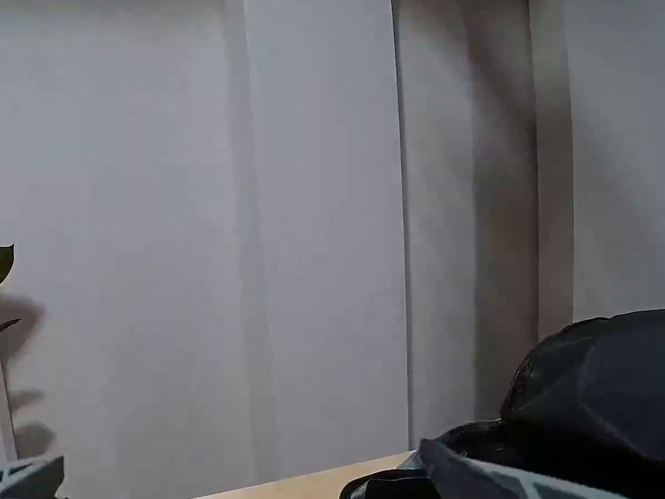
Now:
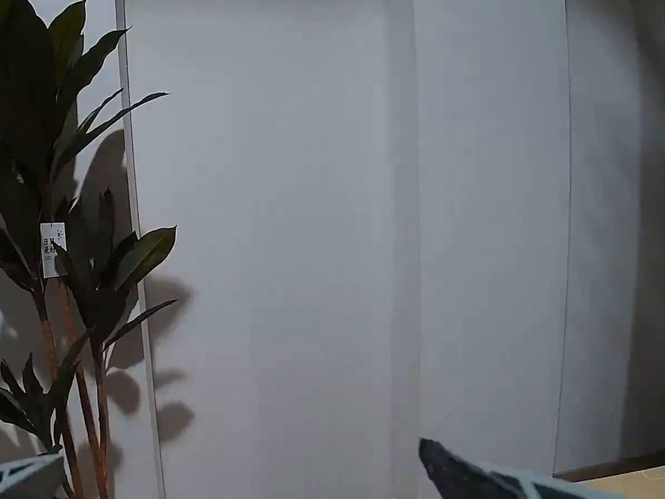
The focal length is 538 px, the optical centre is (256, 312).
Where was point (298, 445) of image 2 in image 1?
[163, 456]
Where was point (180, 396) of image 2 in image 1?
[38, 416]
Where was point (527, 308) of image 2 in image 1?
[369, 309]
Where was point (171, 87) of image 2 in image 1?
[3, 107]
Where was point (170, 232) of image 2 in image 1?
[8, 251]
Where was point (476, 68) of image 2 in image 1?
[307, 84]
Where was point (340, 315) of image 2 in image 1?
[196, 325]
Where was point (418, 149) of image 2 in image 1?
[255, 163]
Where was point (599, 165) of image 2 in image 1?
[435, 172]
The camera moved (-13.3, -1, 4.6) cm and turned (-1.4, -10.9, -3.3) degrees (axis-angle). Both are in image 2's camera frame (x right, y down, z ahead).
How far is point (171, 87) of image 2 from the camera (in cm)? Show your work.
Match in image 1: (3, 107)
Lens distortion: too large to triangulate
Depth by eye: about 153.9 cm
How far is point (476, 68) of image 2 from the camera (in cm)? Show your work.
Match in image 1: (307, 84)
Lens distortion: too large to triangulate
Depth by eye: about 144.9 cm
